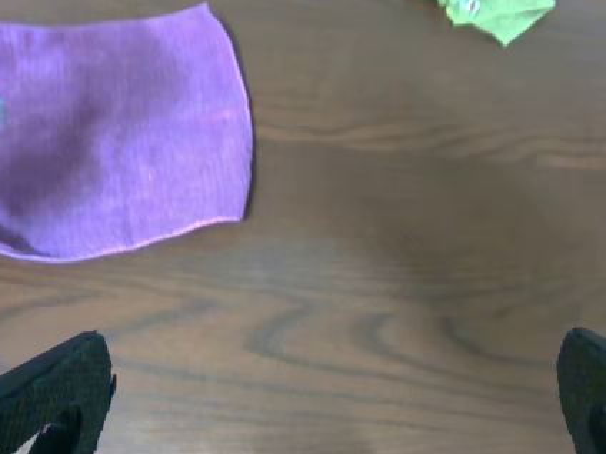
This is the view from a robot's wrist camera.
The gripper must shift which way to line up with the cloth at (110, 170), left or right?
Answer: left
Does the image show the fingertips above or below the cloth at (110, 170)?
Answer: below
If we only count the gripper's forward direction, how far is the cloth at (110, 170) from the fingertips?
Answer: 14 inches
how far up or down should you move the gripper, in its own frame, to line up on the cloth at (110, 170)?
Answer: 4 inches down
